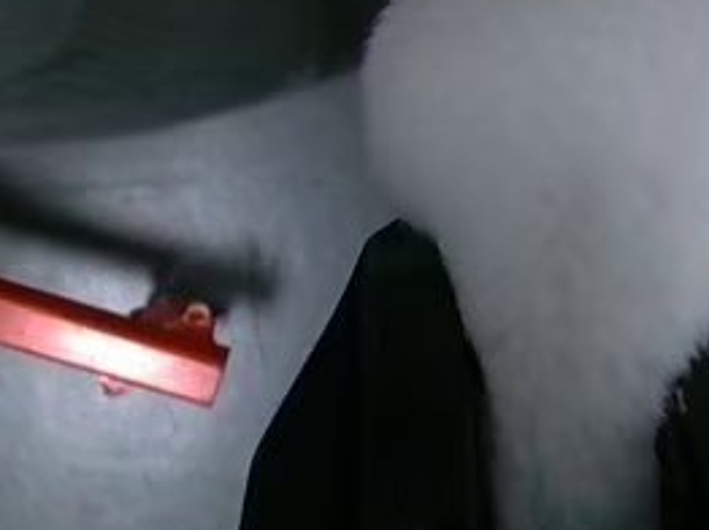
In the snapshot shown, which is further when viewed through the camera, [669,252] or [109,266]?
[109,266]

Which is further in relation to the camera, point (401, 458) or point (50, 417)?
point (50, 417)

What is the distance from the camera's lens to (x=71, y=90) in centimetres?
26.5

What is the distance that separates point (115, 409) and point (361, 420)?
2.874 ft

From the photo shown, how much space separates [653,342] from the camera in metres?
0.07

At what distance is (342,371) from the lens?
0.235 ft

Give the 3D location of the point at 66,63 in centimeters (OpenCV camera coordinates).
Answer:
(-6.9, -4.9, 25.8)

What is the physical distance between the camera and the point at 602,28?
69 millimetres

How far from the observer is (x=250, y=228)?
2.801ft

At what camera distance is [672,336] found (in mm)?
67

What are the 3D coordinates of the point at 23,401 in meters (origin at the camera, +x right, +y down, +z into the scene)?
(-0.272, 0.111, 0.918)

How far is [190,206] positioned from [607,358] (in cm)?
79.9

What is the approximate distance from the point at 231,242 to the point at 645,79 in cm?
79.8

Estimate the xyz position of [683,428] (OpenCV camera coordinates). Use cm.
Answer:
(2.0, 1.0, 6.4)

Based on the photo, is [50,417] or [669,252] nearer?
[669,252]

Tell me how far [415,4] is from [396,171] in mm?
13

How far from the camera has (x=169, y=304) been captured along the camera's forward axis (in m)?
0.87

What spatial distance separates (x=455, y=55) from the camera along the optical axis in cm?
7.3

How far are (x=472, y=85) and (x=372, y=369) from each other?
0.066 feet

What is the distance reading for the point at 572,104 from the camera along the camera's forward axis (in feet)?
0.22
